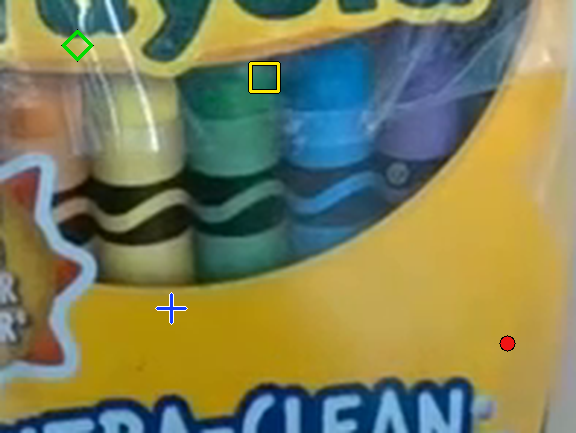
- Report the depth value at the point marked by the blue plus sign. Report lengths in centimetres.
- around 7.8 cm
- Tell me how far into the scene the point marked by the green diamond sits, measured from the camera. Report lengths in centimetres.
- around 7.6 cm
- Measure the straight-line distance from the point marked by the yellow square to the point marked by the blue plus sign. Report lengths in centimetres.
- around 2.0 cm
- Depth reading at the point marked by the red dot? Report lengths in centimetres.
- around 8.6 cm
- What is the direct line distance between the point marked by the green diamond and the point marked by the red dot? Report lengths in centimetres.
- around 4.4 cm
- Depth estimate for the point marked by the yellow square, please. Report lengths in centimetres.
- around 7.8 cm
